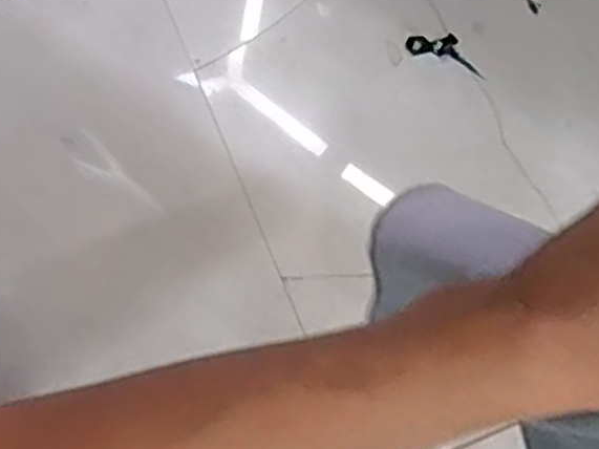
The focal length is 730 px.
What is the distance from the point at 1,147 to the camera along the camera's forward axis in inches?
21.87

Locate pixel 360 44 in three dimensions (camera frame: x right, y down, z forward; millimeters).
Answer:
(50, -150, 611)

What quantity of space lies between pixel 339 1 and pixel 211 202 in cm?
20.3

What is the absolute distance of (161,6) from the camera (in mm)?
592

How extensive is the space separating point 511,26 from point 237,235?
0.298 m

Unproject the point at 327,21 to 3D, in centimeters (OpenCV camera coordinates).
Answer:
(2.4, -16.9, 60.6)

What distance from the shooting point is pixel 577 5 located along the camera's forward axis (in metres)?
0.661

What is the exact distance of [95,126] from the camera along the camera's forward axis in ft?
1.863

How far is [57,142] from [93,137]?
3.0 cm

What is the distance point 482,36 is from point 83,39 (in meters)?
0.337

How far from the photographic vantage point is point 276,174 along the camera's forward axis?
22.51 inches

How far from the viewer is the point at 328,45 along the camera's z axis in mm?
605

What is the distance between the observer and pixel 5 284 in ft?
1.734

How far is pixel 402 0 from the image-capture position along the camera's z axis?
624mm

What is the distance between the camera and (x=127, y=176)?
0.563 m

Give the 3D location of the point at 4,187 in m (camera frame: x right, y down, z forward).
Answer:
(-0.229, -0.027, 0.548)

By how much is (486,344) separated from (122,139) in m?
0.411
